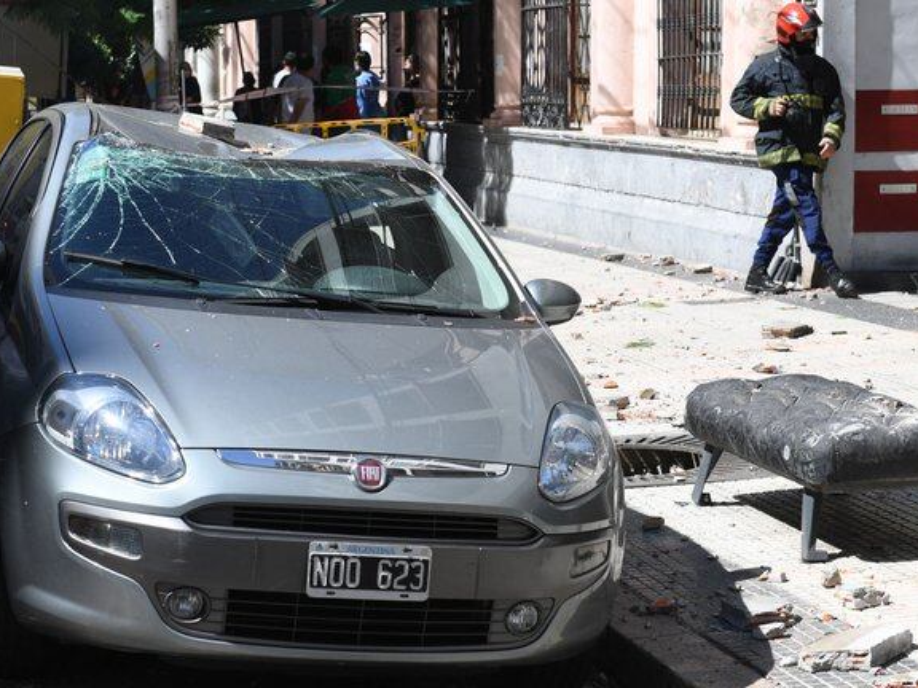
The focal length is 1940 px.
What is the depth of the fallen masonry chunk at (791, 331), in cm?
1214.1
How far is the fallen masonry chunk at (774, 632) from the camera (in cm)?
578.9
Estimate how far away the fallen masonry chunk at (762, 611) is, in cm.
590.6
